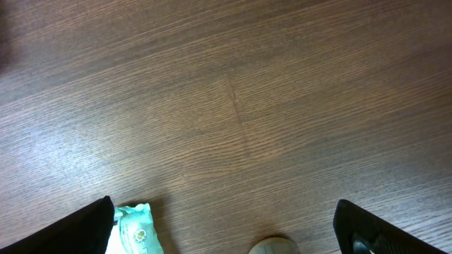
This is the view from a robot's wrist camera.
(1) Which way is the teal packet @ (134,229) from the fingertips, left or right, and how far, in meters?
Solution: Estimate: 0.085 meters left.
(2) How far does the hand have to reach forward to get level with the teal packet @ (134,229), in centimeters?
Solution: About 8.3 centimeters, forward only.
